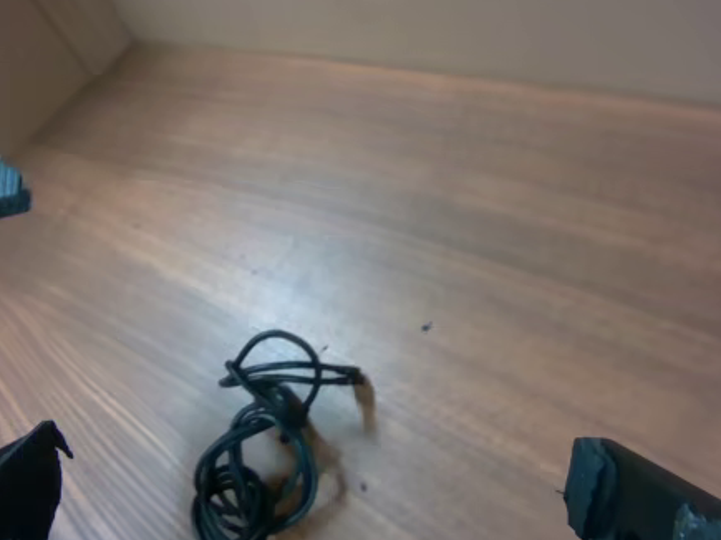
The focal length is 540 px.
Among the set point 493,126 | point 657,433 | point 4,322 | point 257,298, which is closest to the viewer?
point 657,433

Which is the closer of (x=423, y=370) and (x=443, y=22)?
(x=423, y=370)

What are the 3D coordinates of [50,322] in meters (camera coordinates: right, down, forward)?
(-0.365, 0.061, 0.606)

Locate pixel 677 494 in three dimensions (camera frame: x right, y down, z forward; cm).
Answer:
(4.2, 3.0, 7.4)

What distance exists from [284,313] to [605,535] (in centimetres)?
44.3

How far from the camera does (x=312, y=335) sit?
1.627ft

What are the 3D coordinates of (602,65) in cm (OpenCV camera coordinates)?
(23.9, -20.3, 54.6)

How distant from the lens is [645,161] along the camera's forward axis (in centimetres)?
50.5

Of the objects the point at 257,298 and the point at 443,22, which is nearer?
the point at 257,298

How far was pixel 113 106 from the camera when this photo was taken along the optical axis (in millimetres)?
857

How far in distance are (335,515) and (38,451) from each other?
35.3 centimetres

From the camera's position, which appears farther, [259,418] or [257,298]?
[257,298]

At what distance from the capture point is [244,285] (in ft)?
1.816

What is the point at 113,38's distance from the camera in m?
0.942

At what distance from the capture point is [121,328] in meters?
0.566

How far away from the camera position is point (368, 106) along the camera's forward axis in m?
0.665

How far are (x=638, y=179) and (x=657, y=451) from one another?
24.3cm

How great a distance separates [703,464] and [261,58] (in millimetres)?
733

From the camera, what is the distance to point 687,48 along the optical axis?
492 millimetres

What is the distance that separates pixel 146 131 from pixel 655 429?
0.730 m

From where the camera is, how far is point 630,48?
1.699 ft

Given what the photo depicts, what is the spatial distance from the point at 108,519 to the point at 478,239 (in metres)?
0.410

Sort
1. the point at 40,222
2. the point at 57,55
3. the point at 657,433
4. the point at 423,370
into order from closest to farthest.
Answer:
the point at 657,433, the point at 423,370, the point at 40,222, the point at 57,55
